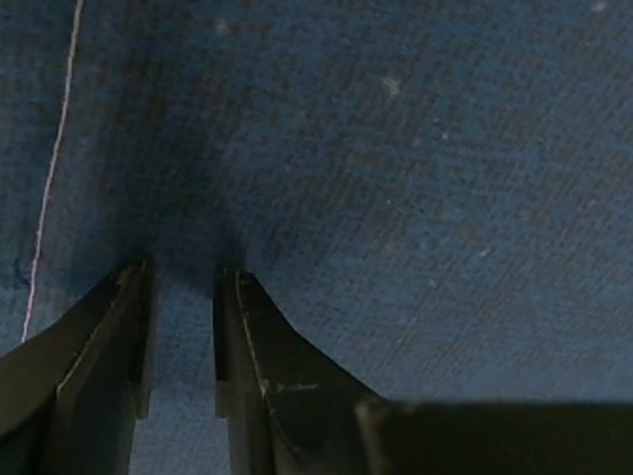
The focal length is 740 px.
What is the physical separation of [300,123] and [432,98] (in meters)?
0.023

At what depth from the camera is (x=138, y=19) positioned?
4.16 inches

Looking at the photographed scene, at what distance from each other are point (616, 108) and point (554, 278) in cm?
4.3

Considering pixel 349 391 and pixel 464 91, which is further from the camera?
pixel 464 91

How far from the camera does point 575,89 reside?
13.3 centimetres

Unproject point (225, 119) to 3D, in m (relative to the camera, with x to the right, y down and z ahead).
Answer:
(-0.015, -0.019, 0.121)

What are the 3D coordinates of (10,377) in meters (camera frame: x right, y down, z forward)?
(-0.037, 0.017, 0.086)

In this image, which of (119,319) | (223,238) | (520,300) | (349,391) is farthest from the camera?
(520,300)

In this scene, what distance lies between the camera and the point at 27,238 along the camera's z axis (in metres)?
0.129

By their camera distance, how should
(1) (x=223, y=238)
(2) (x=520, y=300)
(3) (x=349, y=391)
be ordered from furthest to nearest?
(2) (x=520, y=300), (1) (x=223, y=238), (3) (x=349, y=391)

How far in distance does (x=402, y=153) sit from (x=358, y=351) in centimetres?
5.7

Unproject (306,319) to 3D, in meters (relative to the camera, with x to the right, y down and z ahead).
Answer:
(-0.003, 0.017, 0.162)

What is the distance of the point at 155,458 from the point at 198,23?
0.121 meters

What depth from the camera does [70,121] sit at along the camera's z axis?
0.114m

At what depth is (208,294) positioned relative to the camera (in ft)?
0.492

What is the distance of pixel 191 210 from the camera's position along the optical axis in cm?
13.3

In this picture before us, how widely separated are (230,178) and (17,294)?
1.93 inches

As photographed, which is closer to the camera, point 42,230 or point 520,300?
point 42,230

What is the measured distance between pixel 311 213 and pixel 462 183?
0.094 ft

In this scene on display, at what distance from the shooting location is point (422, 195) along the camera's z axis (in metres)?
0.142

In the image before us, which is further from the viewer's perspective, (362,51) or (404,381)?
(404,381)

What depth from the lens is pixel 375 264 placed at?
153 mm

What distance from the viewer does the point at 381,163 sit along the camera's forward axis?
0.442ft
